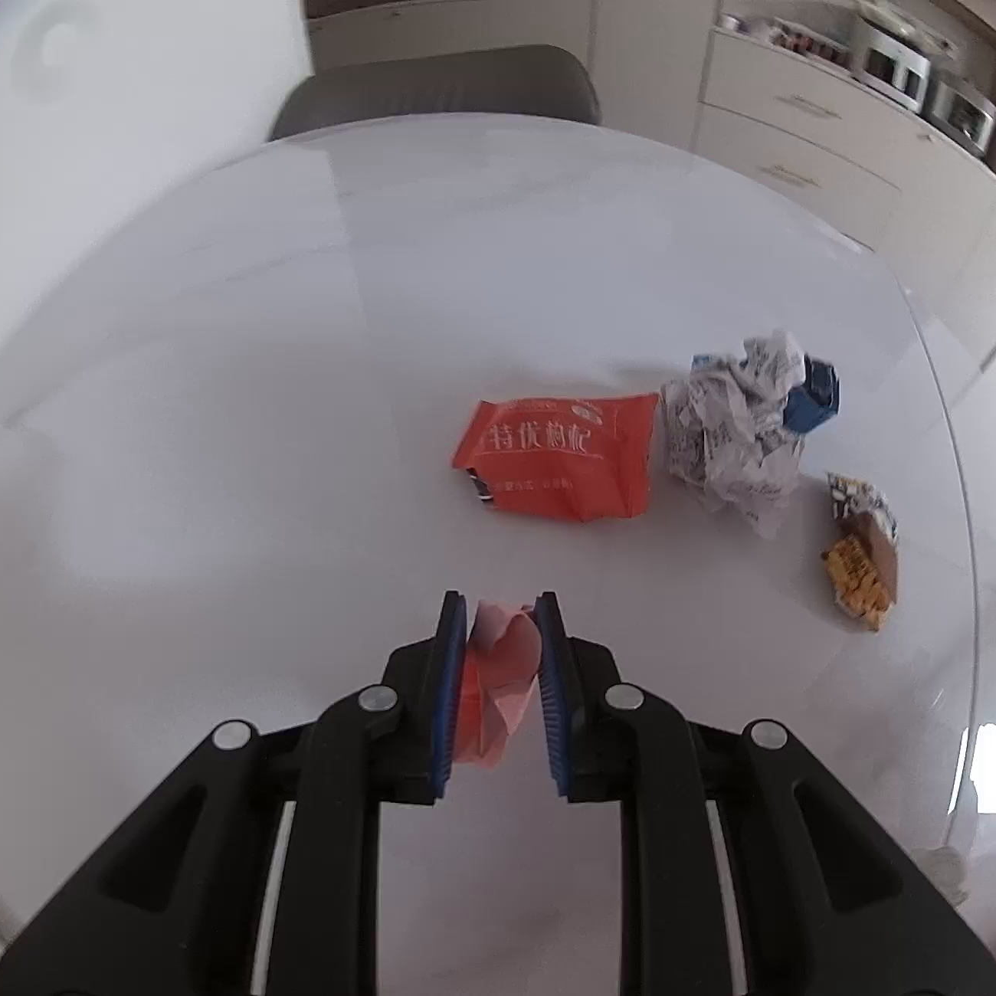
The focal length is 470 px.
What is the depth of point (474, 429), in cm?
17.6
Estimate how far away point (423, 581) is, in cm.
16.1
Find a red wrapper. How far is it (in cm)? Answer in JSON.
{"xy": [558, 458], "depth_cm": 15.3}
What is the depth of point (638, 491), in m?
0.156
